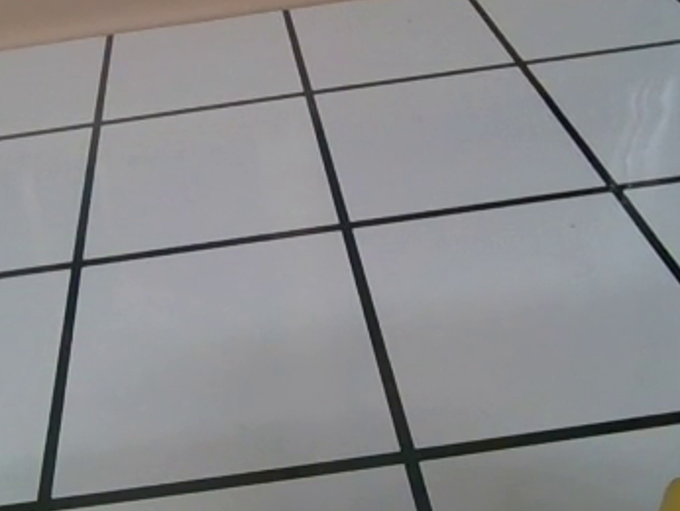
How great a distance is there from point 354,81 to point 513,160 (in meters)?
0.094

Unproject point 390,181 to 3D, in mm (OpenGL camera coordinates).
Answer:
(19, 29, -309)

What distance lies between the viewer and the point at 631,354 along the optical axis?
239 mm

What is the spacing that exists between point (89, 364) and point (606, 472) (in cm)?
15.3

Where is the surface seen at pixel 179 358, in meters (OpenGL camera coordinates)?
(-0.051, -0.033, -0.242)

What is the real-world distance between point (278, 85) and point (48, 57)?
13.9cm

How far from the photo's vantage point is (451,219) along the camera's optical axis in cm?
29.1

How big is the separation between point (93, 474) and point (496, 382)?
118mm

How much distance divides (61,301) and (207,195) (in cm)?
7.4

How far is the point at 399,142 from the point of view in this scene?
0.330 meters

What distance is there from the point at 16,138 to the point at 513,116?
8.86 inches

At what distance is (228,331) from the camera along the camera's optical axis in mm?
251

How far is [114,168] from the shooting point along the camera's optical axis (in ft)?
1.068

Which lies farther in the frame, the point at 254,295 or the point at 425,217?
the point at 425,217

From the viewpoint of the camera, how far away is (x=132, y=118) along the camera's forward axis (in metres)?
0.356

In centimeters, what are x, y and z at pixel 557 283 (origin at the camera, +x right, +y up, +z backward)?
(7.0, -0.9, -26.3)

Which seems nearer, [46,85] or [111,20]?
[46,85]

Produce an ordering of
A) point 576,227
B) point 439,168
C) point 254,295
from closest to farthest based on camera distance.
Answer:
point 254,295
point 576,227
point 439,168

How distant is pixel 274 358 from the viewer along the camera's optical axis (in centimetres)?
24.1

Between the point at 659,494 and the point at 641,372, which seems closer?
the point at 659,494

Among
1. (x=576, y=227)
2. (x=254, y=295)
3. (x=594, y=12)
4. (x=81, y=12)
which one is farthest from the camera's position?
(x=81, y=12)

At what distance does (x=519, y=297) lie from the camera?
258 millimetres

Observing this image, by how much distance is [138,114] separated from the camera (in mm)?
359
